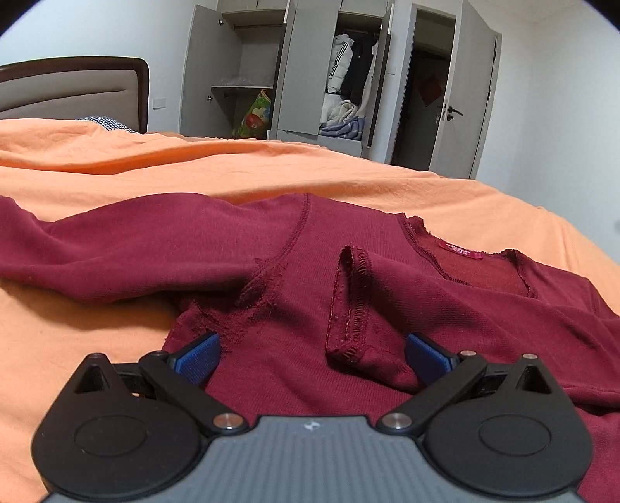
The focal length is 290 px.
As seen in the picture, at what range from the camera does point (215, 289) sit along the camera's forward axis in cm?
15.4

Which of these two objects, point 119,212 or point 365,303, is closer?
point 365,303

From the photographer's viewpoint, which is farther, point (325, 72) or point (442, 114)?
point (325, 72)

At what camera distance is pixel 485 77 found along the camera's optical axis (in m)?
1.740

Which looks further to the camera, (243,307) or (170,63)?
(170,63)

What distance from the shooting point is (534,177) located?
1.748 metres

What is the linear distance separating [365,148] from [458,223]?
2.240 meters

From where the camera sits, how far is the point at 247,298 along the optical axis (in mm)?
152

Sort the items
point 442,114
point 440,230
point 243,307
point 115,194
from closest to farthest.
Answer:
1. point 243,307
2. point 115,194
3. point 440,230
4. point 442,114

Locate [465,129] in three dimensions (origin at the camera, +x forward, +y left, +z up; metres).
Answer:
(1.903, -1.232, 1.117)

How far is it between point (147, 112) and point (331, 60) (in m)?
1.693

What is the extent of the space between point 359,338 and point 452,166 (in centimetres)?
235.4

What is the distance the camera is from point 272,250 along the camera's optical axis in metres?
0.186

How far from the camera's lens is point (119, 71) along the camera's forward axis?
1.178 metres

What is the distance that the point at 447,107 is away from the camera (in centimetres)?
163.2

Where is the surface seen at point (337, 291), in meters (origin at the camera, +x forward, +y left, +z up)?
(0.165, -0.014, -0.014)

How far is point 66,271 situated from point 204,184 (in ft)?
0.602

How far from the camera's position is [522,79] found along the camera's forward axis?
1.681m

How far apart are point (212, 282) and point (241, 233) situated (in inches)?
2.17

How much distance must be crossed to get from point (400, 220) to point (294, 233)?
0.117m

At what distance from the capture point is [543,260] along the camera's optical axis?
29.4 centimetres

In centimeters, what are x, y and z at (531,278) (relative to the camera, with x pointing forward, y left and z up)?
(24.0, -23.0, -1.1)

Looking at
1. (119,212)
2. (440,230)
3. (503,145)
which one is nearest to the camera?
(119,212)
